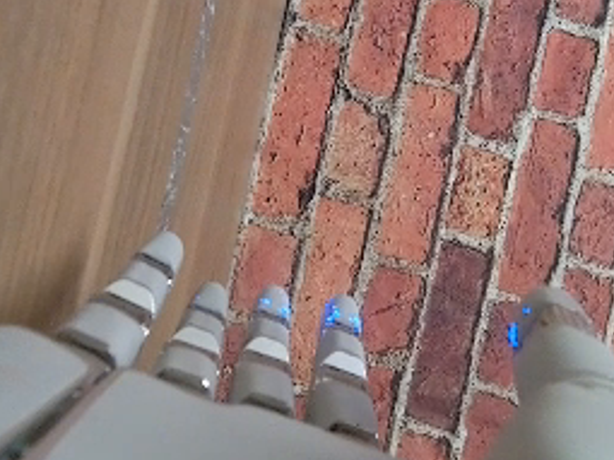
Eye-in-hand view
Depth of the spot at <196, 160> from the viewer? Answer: 35.1 cm, roughly.
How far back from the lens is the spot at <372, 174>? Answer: Its depth is about 58.1 cm.
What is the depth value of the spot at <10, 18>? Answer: Roughly 14.7 cm from the viewpoint.
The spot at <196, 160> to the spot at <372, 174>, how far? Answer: roughly 27.0 cm
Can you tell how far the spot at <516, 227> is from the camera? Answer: That's 57.8 cm.
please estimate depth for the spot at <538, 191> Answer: 58.3 cm.
